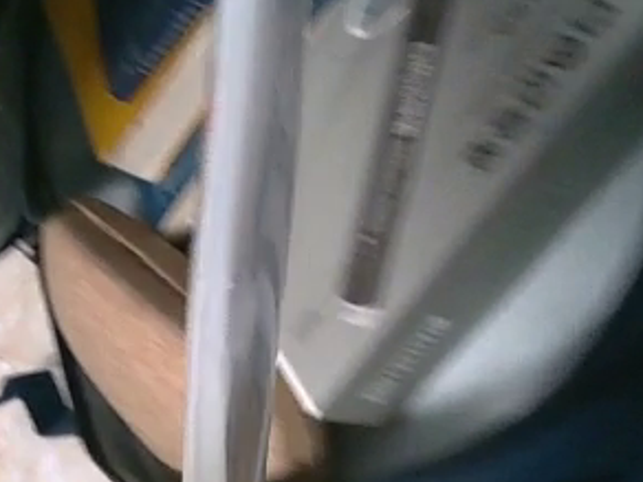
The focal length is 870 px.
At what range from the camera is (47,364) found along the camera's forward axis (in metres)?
0.447

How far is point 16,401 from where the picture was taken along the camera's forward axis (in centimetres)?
46.2

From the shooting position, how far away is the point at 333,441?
0.224m

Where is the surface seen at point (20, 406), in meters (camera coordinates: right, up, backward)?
(-0.166, -0.091, -0.460)

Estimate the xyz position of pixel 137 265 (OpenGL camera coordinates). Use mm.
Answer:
(-60, -8, -280)

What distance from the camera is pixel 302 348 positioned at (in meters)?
0.207

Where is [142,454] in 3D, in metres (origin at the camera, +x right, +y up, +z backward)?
(-0.062, -0.074, -0.293)

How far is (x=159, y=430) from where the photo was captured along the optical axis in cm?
28.0

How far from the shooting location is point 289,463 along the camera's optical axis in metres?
0.224

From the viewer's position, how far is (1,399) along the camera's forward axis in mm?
472

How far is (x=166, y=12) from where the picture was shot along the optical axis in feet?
0.791

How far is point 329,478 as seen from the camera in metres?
0.222
